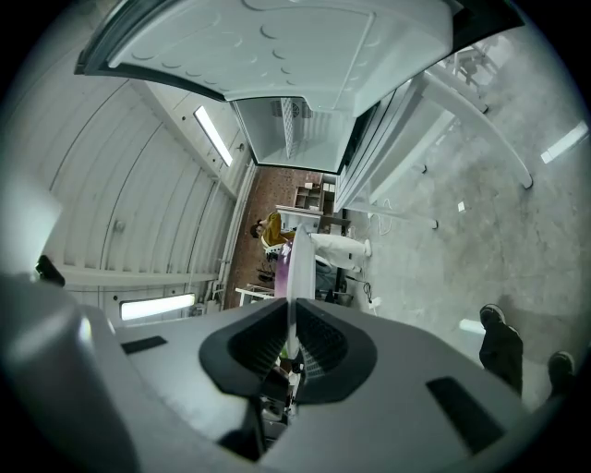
* **the spot at (366, 258) range from camera (metres):** 1.9
* **the spot at (222, 207) range from camera (metres):** 3.0
* **the spot at (330, 273) range from camera (metres):** 2.6
* **the spot at (348, 278) range from camera (metres):** 2.4
* **the spot at (192, 185) range from camera (metres):** 2.0
